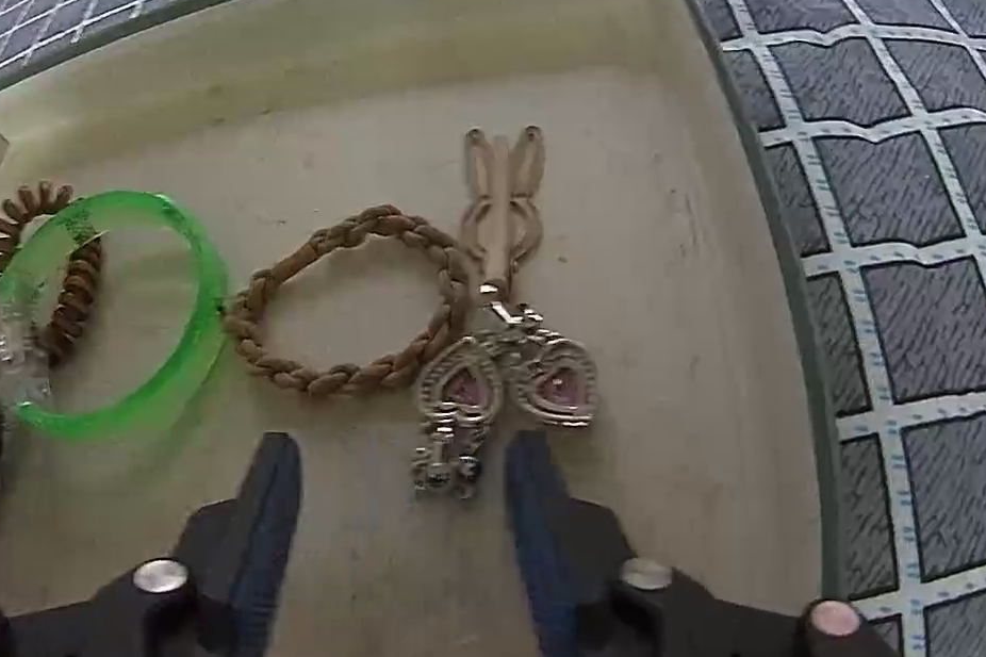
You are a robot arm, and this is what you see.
> Is the silver heart pendant at (555, 386) or the shallow pale tray the nearer one?
silver heart pendant
> Hey, how wide's the silver heart pendant at (555, 386) (m)?
0.017
> Tell me how far it is between the silver heart pendant at (555, 386) and the shallow pale tray at (318, 97). (in m)
0.124
